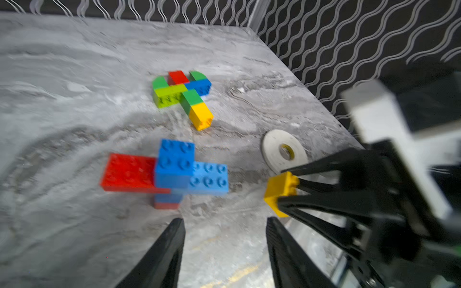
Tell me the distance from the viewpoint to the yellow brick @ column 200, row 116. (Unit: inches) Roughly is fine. It's 12 in away.
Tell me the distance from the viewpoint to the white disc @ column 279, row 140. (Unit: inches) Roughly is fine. It's 15 in away.
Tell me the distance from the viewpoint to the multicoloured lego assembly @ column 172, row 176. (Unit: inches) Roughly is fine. It's 6 in away.
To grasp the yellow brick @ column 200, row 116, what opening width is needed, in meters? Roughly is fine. Somewhere near 0.04 m.
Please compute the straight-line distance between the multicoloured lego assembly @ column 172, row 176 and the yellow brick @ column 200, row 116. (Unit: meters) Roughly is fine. Best guess: 0.19 m.
